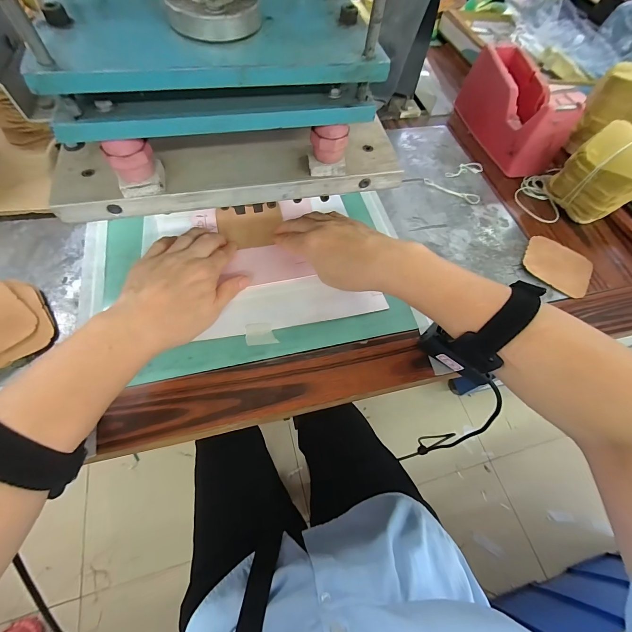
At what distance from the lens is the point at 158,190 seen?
255 millimetres

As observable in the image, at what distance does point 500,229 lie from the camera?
16.25 inches

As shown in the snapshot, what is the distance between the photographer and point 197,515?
1.605 feet

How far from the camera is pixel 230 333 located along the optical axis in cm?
31.5

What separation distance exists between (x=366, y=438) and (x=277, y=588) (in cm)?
27.2

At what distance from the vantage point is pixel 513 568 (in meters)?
0.849

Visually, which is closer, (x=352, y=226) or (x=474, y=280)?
(x=474, y=280)

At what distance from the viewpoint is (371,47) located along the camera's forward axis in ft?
0.672

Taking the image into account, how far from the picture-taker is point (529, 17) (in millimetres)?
643

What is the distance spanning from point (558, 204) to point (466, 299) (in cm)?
33.1

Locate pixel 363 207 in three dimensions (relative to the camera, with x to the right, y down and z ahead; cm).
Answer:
(6.4, -14.5, 41.5)

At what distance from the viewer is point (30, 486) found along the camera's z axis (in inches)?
7.00

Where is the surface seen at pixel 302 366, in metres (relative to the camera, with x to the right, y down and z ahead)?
(-0.013, 0.050, 0.305)

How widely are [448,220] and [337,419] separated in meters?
0.402

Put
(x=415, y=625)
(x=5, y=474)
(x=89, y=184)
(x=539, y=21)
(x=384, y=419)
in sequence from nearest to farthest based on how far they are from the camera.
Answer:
(x=5, y=474) → (x=415, y=625) → (x=89, y=184) → (x=539, y=21) → (x=384, y=419)

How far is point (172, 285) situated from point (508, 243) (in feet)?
1.326

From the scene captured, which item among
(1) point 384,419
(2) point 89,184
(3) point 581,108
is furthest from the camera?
(1) point 384,419

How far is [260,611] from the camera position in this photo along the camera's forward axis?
34.8 centimetres

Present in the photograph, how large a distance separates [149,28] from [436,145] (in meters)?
0.424

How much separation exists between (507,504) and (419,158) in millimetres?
1033

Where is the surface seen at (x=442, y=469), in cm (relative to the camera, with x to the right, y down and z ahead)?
(40.6, 49.4, 99.5)

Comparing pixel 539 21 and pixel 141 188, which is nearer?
pixel 141 188

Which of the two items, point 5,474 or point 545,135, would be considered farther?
point 545,135
